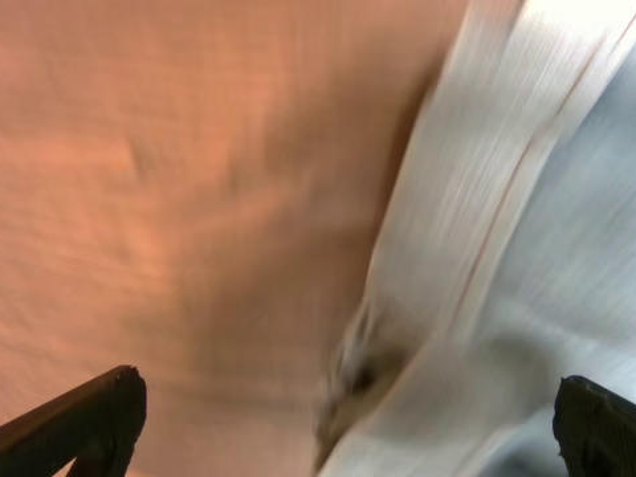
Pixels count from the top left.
**Question:** Who's farther from the camera here, the spot at pixel (595, 428) or the spot at pixel (632, 400)? Answer in JSON.
**Answer:** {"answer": "spot at pixel (632, 400)"}

